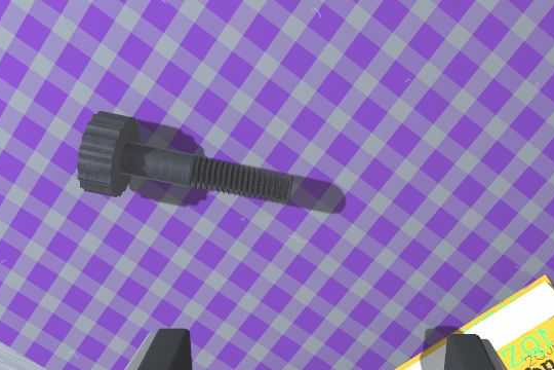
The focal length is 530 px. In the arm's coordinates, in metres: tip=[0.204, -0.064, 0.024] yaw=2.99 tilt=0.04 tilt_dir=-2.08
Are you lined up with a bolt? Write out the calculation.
Bolt: pixel (124, 157)
Where the gripper would land: (316, 241)
Offset right in the image: about -0.065 m
Offset up in the image: about 0.038 m
Image right, in the arm's axes = (cos(yaw), sin(yaw)) = (cos(2.99), sin(2.99)) = (-0.989, 0.151)
Image up, in the arm's axes = (-sin(yaw), cos(yaw)) = (-0.151, -0.989)
Move = offset right * image right + offset up * image up = -0.065 * (-0.989, 0.151) + 0.038 * (-0.151, -0.989) = (0.059, -0.047) m
New position = tip + move = (0.204, -0.064) + (0.059, -0.047) = (0.263, -0.111) m
Distance to move = sqrt(0.059^2 + (-0.047)^2) = 0.075 m
Lined up (within 0.02 m)? 0.075 >= 0.02, so no
